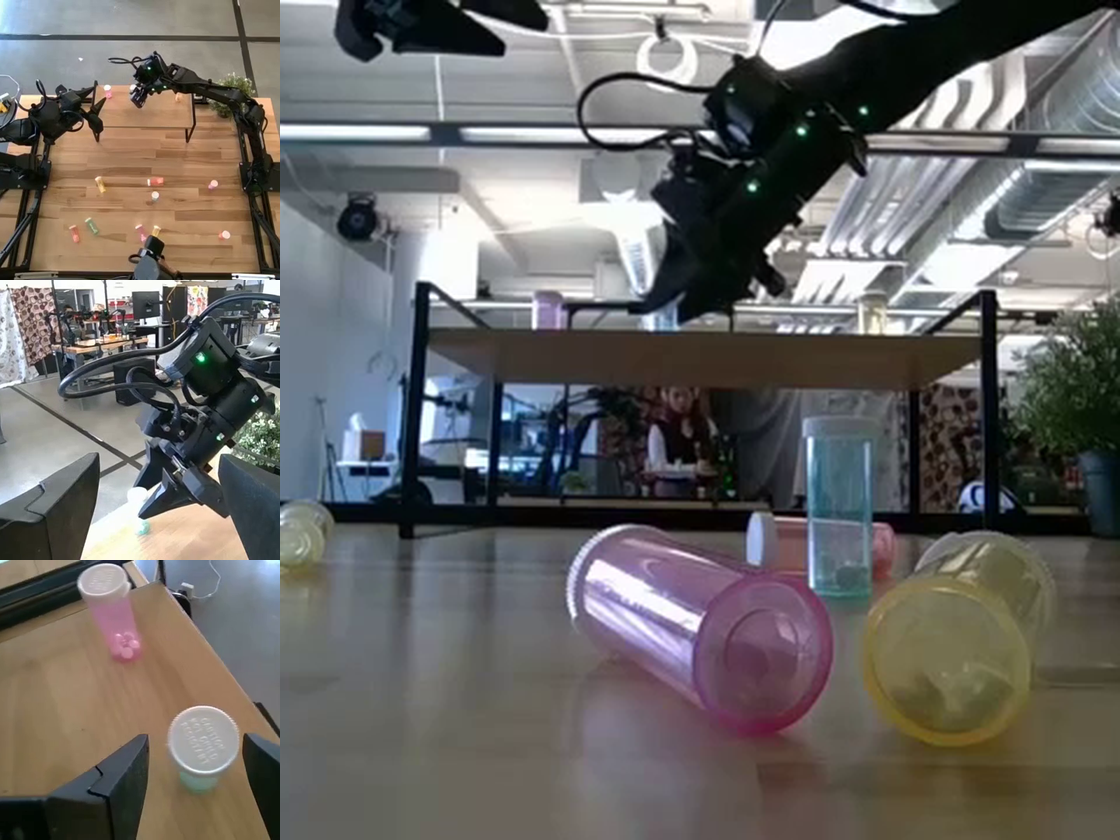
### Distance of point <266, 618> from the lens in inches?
56.6 in

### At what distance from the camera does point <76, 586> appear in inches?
17.6 in

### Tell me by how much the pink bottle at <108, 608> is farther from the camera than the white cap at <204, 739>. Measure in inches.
2.2 in

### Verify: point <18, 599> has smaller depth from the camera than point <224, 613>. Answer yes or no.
yes

